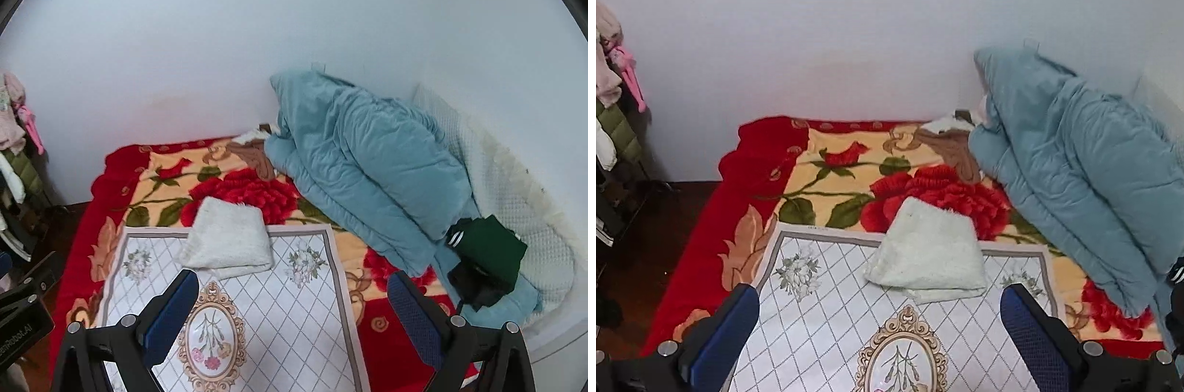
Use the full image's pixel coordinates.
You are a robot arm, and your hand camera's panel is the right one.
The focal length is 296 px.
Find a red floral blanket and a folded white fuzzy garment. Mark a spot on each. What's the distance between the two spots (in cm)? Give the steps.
Red floral blanket: at (828, 172), depth ~ 105.5 cm
Folded white fuzzy garment: at (929, 254), depth ~ 70.3 cm
Offset across the image ~ 38.4 cm
Depth offset = 105.5 - 70.3 = 35.2 cm
Straight-line distance = sqrt(offset across the image**2 + depth offset**2) = sqrt(38.4**2 + 35.2**2) = 52.1 cm
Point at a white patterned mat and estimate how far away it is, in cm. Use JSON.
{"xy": [828, 354], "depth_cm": 59.0}
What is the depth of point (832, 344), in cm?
60.9
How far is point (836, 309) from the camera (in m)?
0.676
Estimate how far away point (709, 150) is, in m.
1.448
